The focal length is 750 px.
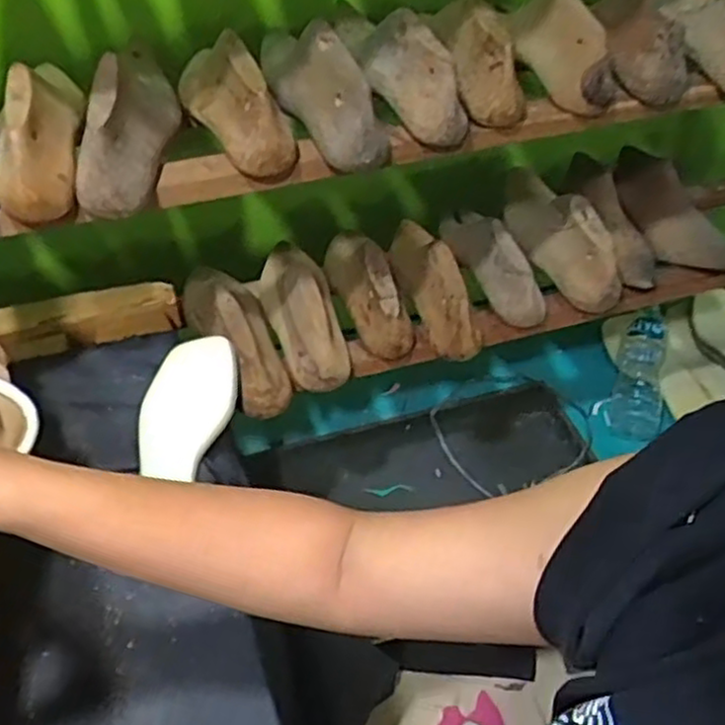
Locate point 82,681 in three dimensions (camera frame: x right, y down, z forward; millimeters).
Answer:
(-196, 223, 526)

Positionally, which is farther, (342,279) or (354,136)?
(342,279)

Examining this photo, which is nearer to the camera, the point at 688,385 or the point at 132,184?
the point at 132,184

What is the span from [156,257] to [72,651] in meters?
0.61

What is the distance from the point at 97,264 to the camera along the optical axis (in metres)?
1.01

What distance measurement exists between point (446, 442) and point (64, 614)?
548 millimetres

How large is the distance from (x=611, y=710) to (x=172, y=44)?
854 mm

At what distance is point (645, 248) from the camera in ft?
2.78

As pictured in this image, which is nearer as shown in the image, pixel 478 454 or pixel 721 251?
pixel 721 251

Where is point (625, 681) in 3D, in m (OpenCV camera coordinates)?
(0.094, 0.114, 0.268)

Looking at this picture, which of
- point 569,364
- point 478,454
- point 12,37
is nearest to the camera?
point 12,37

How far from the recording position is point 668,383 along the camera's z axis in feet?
3.34

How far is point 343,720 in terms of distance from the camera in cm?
104.2

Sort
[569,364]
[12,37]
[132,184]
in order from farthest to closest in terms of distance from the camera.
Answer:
[569,364]
[12,37]
[132,184]

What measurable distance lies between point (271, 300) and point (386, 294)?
0.15 meters

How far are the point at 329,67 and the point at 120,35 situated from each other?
36.7 centimetres

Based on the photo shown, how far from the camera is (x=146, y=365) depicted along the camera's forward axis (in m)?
0.76

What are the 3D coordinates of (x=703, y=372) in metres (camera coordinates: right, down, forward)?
(0.467, 0.014, 1.028)

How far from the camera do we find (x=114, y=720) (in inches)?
19.90

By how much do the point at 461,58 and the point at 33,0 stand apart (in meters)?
0.49

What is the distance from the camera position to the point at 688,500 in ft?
0.88

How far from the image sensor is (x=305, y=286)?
0.76 metres

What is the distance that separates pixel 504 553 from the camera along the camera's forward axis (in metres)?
0.34
